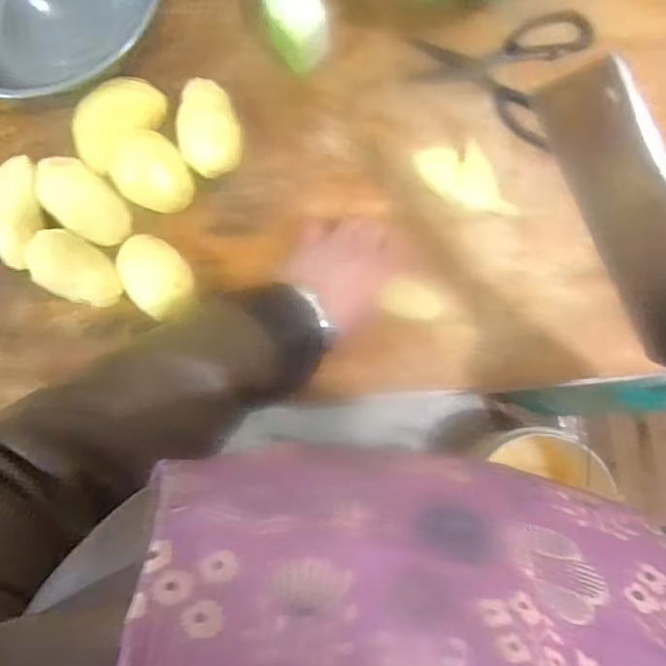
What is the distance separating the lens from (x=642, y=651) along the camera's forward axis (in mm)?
165

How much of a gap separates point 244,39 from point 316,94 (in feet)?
0.316

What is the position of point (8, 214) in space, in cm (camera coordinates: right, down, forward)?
(-28.4, -10.4, 48.8)

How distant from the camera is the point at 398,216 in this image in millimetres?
500

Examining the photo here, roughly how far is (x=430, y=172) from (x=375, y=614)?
16.76 inches

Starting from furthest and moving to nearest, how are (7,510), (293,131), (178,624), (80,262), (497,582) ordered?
1. (293,131)
2. (80,262)
3. (7,510)
4. (497,582)
5. (178,624)

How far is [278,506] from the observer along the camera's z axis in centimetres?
17.8

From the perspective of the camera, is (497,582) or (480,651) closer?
(480,651)

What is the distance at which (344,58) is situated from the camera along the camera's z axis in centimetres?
52.7

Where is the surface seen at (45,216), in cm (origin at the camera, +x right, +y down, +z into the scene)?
(-25.1, -10.2, 48.7)

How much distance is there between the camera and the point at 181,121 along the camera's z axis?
48.6cm

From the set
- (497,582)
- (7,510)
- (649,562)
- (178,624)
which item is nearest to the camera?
(178,624)

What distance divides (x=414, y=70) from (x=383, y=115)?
0.054m

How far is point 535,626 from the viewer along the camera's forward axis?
148 millimetres

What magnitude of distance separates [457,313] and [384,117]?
0.194 m

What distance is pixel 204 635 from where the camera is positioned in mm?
135

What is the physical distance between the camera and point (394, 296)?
0.496m

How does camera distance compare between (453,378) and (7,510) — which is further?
(453,378)

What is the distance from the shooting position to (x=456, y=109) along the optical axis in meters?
0.510

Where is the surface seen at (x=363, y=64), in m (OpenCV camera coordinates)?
(0.029, -0.254, 0.527)

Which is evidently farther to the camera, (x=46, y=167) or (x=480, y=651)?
(x=46, y=167)

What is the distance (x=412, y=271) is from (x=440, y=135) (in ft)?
0.418

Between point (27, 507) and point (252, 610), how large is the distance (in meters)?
0.158
